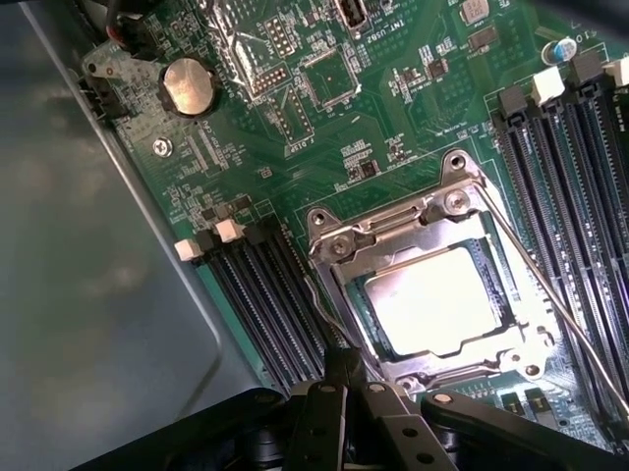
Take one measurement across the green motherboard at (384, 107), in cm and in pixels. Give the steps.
Real size ≈ 16.2 cm
Endpoints: (170, 226), (553, 15)
Apparent size = sqrt((553 - 170)^2 + (226 - 15)^2) = 437 px
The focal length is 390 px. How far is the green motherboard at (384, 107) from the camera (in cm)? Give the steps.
Distance = focal length * real size / apparent size = 390 * 16.2 / 437 = 14.5 cm
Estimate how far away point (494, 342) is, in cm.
15.5
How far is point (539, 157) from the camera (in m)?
0.132
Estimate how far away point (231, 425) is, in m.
0.090
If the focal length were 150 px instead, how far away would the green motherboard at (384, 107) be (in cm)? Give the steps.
Distance = focal length * real size / apparent size = 150 * 16.2 / 437 = 5.6 cm
